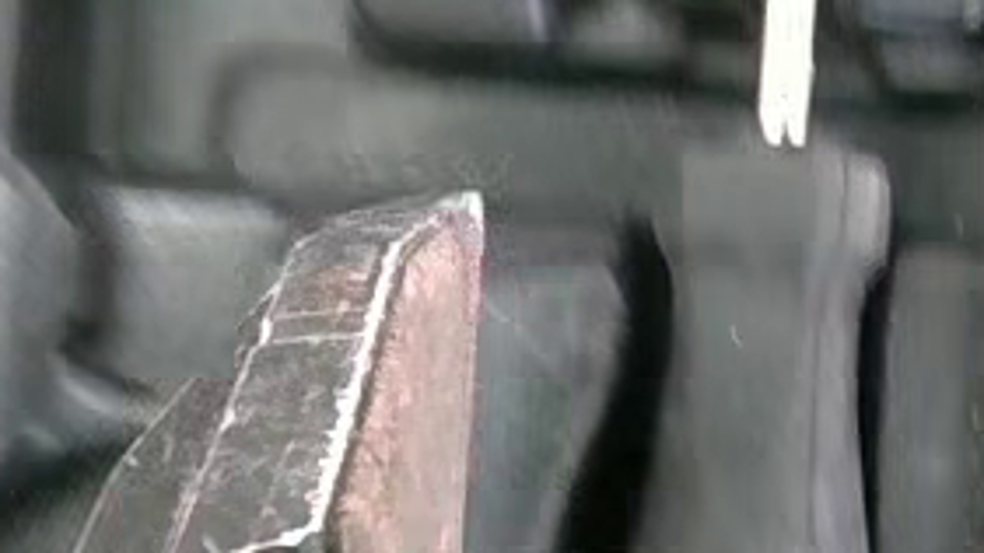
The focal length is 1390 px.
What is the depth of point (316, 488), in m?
0.066
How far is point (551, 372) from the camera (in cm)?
13.4
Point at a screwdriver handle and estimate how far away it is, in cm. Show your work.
Pixel: (772, 236)
Edge pixels: (658, 427), (858, 436)
Size in the image = √((858 − 658)² + (436 − 427)²) = 200 px
Physical size ≈ 1.9 cm
Distance from the camera = focal length × physical size ÷ size in the image = 1390 × 1.9 ÷ 200 = 13.2 cm
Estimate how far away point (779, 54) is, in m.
0.142
